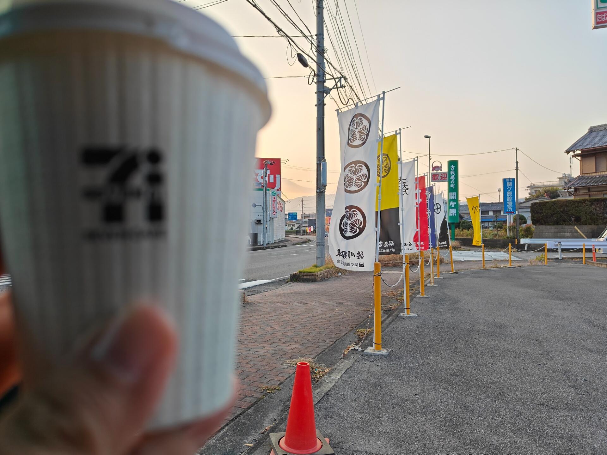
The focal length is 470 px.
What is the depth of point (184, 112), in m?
2.158
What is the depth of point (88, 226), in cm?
213.0
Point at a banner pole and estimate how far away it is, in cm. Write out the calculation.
Position in the image: (377, 249)
Edge pixels: (377, 351), (384, 91)
Size in the image = √((384 − 377)² + (351 − 91)²) = 260 px
Real size ≈ 259.8 cm
Distance from the camera = focal length × real size / size in the image = 470 × 259.8 / 260 = 469.6 cm
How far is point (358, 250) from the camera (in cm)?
531.4
